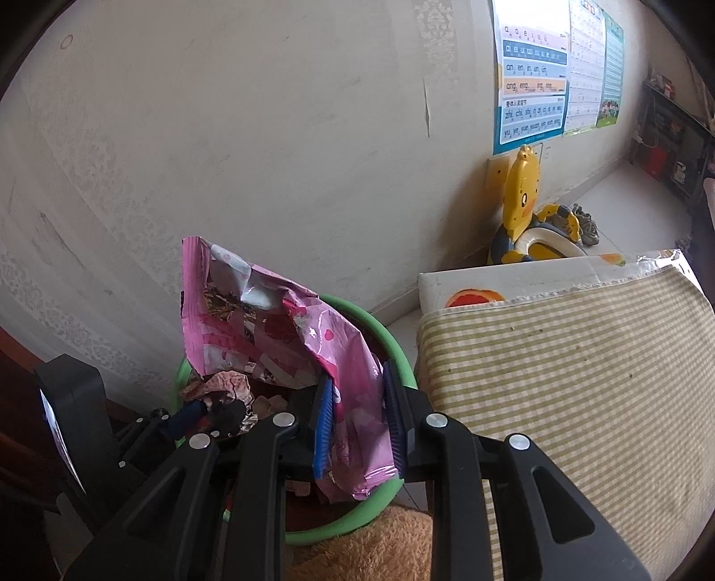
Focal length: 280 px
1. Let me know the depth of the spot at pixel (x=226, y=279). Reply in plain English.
Looking through the camera, the spot at pixel (x=226, y=279) is about 4.4 in away.
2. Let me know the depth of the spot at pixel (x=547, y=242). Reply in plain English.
Looking through the camera, the spot at pixel (x=547, y=242) is about 25.6 in away.
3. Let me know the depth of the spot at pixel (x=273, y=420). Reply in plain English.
Looking through the camera, the spot at pixel (x=273, y=420) is about 3.0 in away.
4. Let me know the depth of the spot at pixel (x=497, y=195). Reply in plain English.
Looking through the camera, the spot at pixel (x=497, y=195) is about 24.7 in away.
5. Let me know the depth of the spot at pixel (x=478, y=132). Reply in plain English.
Looking through the camera, the spot at pixel (x=478, y=132) is about 17.7 in away.
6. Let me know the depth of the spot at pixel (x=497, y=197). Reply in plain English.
Looking through the camera, the spot at pixel (x=497, y=197) is about 24.8 in away.
